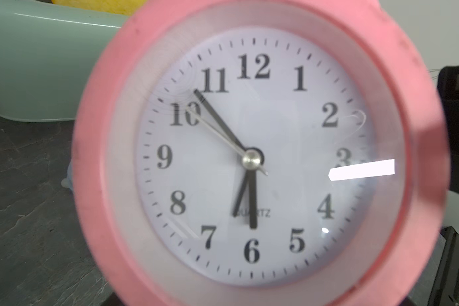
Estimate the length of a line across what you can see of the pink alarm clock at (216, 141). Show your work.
Actual size: about 10.4 cm
Endpoints: (73, 143), (446, 140)
Size in the image = sqrt((446 - 73)^2 + (143 - 140)^2) = 373 px
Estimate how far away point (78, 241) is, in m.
0.26
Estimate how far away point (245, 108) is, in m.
0.07
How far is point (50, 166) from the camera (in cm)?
29.3
